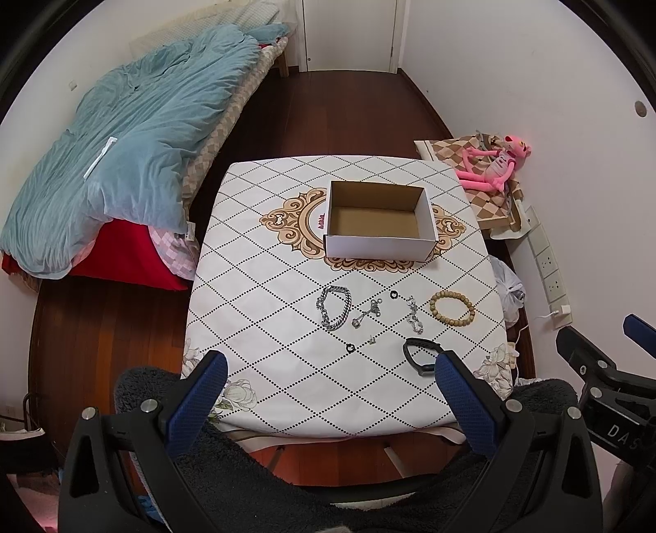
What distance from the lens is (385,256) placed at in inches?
16.70

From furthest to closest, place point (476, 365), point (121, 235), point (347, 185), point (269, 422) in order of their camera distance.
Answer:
point (121, 235), point (347, 185), point (476, 365), point (269, 422)

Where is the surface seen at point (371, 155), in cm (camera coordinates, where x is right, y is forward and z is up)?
(22.1, 120.4, 65.2)

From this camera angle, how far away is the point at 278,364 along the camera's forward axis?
0.36 m

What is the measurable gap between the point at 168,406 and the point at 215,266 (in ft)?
1.33

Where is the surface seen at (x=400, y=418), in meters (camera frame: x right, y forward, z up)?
(0.105, 0.324, -0.208)

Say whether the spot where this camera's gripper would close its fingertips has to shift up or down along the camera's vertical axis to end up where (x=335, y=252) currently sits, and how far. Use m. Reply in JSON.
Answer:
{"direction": "up", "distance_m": 0.079}

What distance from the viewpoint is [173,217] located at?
1.509 ft

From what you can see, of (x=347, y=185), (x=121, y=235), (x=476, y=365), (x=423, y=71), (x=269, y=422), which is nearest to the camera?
(x=269, y=422)

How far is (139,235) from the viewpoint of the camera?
19.12 inches

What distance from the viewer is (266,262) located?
435 millimetres

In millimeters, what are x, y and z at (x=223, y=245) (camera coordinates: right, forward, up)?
(-204, 450, 63)

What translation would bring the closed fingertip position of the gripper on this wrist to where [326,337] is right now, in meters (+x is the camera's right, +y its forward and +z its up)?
(-0.005, 0.250, -0.056)

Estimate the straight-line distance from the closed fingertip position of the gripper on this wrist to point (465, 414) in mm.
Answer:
77

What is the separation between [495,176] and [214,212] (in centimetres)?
93.7

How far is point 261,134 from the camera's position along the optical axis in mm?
1296

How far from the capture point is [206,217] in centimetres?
103.1

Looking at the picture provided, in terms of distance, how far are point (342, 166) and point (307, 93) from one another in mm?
1560

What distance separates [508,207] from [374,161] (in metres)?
0.64

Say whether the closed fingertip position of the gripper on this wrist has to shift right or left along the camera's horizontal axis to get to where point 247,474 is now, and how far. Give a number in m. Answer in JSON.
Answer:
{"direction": "left", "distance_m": 0.108}

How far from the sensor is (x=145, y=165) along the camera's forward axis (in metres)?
0.39

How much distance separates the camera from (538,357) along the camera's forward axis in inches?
25.56

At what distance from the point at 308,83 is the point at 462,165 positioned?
1.59 meters

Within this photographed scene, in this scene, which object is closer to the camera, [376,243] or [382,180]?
[376,243]

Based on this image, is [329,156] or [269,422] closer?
[269,422]

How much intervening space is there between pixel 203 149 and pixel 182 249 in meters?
0.31

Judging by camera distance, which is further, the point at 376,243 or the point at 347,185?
the point at 347,185
